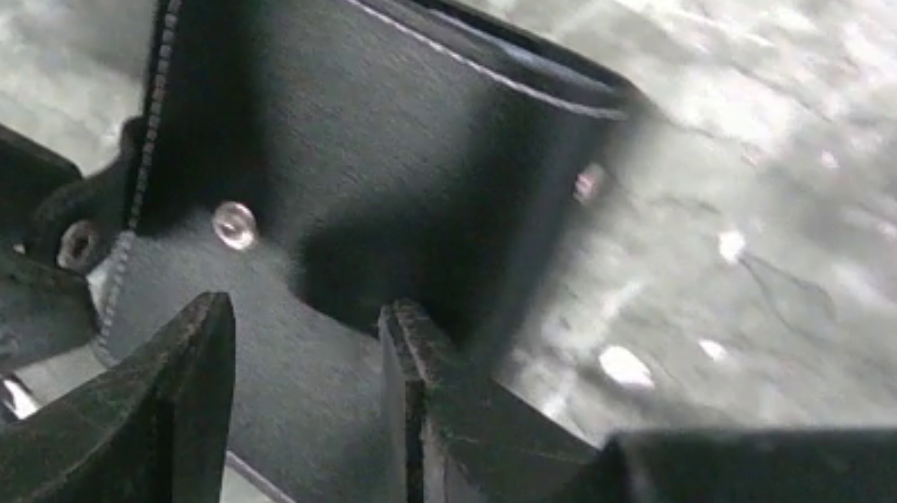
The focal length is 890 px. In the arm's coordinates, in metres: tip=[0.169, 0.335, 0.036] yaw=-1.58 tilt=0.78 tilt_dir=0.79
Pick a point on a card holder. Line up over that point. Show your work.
Card holder: pixel (361, 143)
Going straight down, the gripper lands at: (341, 292)
Gap right in the picture ≈ 0.004 m
Gap up in the picture ≈ 0.027 m
Picture right, in the arm's axes = (cos(yaw), sin(yaw)) = (cos(-1.58), sin(-1.58)) = (-0.009, -1.000)
Picture up, in the arm's axes = (-sin(yaw), cos(yaw)) = (1.000, -0.009)
Move = gap right × picture right + gap up × picture up = 0.004 × (-0.009, -1.000) + 0.027 × (1.000, -0.009) = (0.027, -0.004) m
Goal = tip + move = (0.169, 0.335) + (0.027, -0.004) = (0.196, 0.331) m
Length of the move = √(0.027² + (-0.004)²) = 0.027 m
Lined up before moving (within 0.02 m)? 0.027 ≥ 0.02, so no
